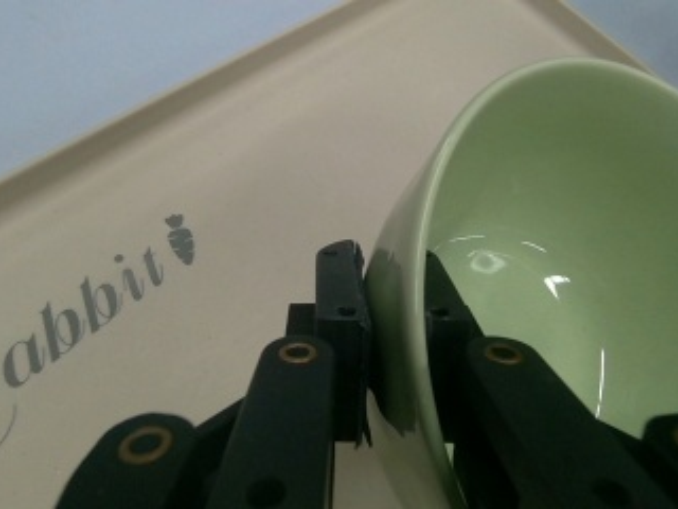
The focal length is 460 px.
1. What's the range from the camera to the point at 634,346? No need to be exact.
It's roughly 132 mm from the lens.
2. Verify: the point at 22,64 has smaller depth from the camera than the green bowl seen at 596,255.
No
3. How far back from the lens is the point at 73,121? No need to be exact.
Roughly 173 mm from the viewpoint.
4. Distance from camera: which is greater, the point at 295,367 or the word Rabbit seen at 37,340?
The word Rabbit seen at 37,340 sits farther back.
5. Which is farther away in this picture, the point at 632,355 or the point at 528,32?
The farther one is the point at 528,32.
